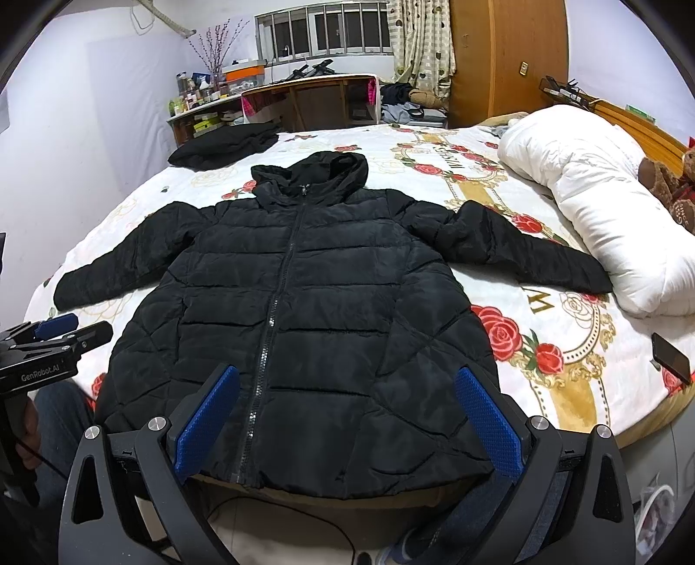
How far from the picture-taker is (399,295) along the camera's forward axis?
0.337 m

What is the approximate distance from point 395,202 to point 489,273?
0.225 meters

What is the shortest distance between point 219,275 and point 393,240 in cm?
28.0

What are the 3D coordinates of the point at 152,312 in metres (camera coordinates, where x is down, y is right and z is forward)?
(0.031, -0.291, 0.324)

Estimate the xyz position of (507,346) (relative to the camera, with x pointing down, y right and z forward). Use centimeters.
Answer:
(7.1, 21.1, 29.8)

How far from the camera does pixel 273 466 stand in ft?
0.633

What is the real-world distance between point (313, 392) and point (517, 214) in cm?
62.3

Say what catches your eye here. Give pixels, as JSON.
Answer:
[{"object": "phone", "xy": [671, 359]}, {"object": "teddy bear", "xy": [669, 183]}, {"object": "white duvet roll", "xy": [608, 209]}]

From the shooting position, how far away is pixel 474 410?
0.090m

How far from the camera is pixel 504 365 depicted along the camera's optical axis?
0.915ft

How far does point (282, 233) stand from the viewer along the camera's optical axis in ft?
1.453

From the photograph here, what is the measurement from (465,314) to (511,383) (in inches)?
4.18

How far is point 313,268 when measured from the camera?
384mm

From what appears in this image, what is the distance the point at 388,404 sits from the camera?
9.22 inches

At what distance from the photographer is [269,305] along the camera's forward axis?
335 mm

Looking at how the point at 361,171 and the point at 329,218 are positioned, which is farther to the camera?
the point at 361,171

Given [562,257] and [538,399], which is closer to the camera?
[538,399]

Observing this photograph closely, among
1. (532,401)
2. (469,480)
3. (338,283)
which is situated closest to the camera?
(469,480)
